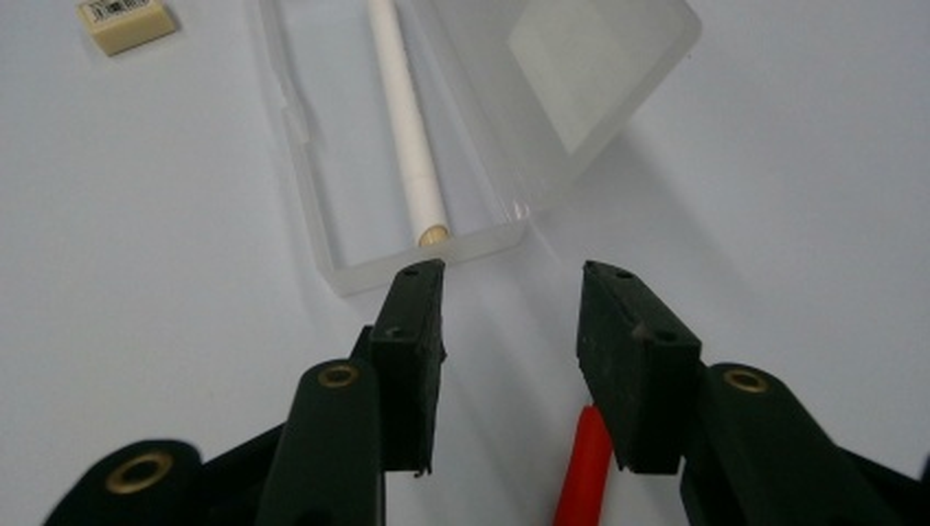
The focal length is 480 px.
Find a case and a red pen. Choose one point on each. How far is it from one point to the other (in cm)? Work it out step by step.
Case: at (330, 165), depth ≈ 19.0 cm
Red pen: at (582, 470), depth ≈ 13.5 cm
Difference across the image ≈ 13.1 cm
Depth difference = 19.0 - 13.5 = 5.5 cm
Distance = √(difference across the image² + depth difference²) = √(13.1² + 5.5²) = 14.2 cm
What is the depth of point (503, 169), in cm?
19.1
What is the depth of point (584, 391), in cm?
15.3
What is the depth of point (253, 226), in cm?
17.7
